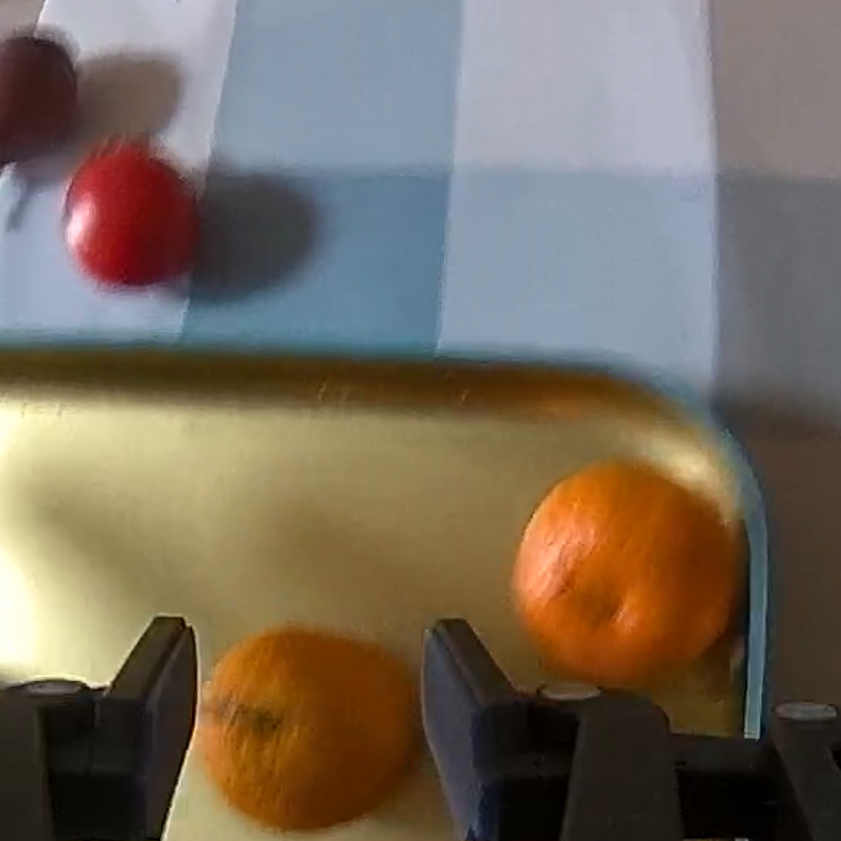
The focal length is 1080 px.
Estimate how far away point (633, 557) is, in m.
0.19
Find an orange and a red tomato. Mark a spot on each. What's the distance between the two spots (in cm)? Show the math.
Orange: pixel (623, 564), depth ~ 19.2 cm
Red tomato: pixel (134, 225), depth ~ 24.9 cm
Offset in the image plane ~ 12.2 cm
Depth offset = 24.9 - 19.2 = 5.7 cm
Distance = sqrt(offset in the image plane**2 + depth offset**2) = sqrt(12.2**2 + 5.7**2) = 13.5 cm
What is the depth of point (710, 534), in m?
0.19
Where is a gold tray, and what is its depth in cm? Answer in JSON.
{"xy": [31, 505], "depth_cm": 26.3}
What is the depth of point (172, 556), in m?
0.25
